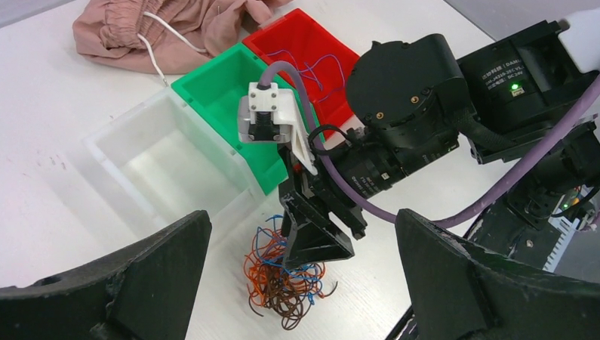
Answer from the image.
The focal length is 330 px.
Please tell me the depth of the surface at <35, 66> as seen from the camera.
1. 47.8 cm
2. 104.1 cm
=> 1. 47.8 cm
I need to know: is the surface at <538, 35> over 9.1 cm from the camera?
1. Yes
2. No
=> 1. Yes
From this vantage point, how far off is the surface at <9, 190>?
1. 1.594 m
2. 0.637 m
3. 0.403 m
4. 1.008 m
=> 3. 0.403 m
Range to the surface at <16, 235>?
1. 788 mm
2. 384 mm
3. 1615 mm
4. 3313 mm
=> 2. 384 mm
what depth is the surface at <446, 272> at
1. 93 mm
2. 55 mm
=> 1. 93 mm
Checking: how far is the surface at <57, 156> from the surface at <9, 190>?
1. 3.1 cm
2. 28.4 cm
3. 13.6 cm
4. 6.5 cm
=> 4. 6.5 cm
